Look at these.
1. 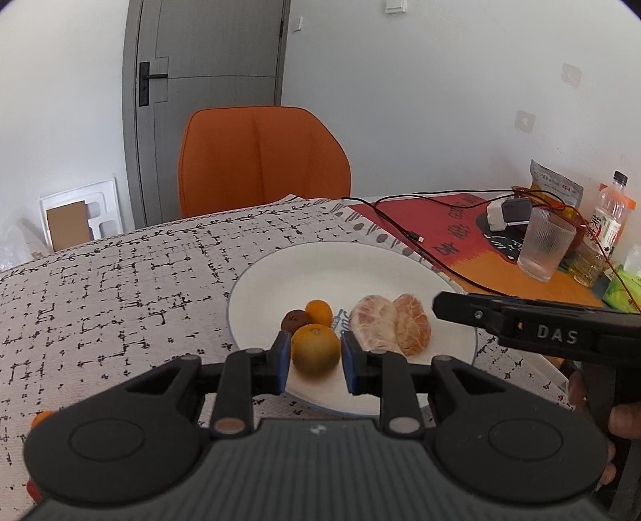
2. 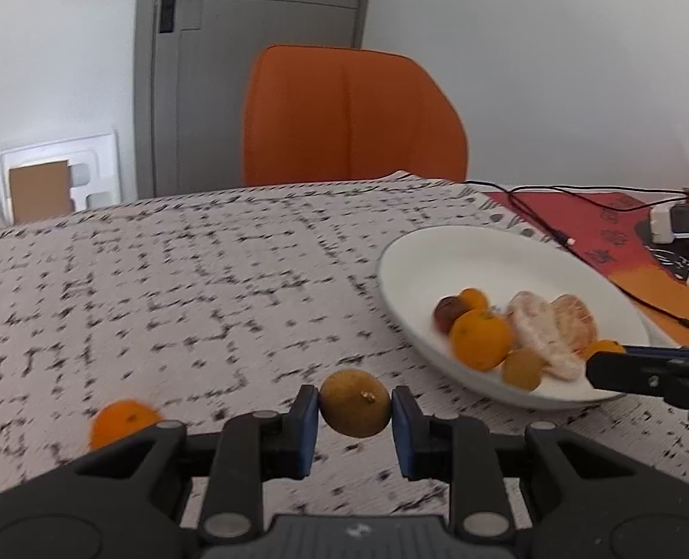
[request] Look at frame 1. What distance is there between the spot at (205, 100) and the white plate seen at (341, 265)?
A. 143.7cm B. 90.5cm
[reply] A.
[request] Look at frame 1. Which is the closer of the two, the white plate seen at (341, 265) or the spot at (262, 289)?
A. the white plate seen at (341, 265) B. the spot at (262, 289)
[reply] B.
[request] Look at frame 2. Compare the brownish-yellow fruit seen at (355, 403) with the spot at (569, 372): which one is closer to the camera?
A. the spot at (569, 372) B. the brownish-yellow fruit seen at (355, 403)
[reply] B.
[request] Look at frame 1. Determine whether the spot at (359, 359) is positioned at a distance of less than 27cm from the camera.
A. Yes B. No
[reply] A.
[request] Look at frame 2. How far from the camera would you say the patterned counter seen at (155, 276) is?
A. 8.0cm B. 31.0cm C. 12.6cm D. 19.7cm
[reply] B.
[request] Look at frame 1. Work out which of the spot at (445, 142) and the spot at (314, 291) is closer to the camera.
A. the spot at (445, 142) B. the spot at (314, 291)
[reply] B.
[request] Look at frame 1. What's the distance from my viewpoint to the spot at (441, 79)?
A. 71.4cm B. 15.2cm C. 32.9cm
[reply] A.
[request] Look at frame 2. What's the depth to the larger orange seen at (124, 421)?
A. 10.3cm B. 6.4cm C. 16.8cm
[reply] C.
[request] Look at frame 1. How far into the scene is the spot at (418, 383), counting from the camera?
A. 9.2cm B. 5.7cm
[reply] A.
